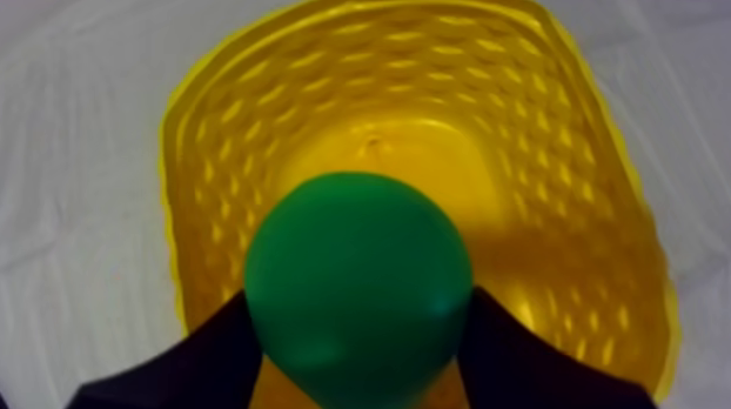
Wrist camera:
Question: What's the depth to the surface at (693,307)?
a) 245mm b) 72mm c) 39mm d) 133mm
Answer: a

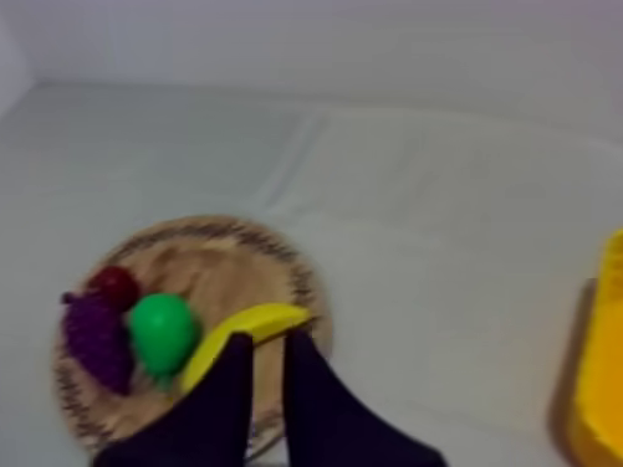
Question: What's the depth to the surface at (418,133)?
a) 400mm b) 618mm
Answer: b

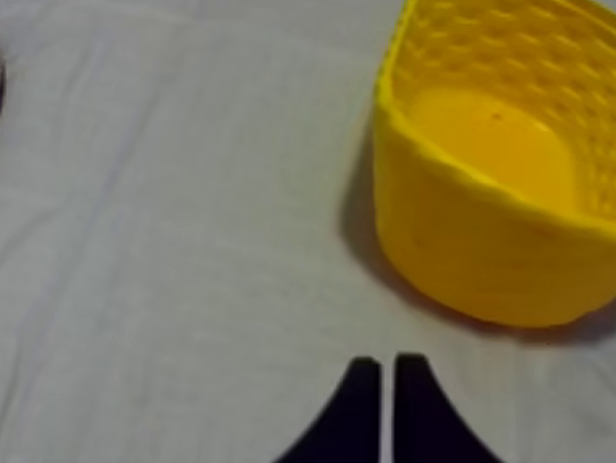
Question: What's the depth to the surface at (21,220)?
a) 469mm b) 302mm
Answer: b

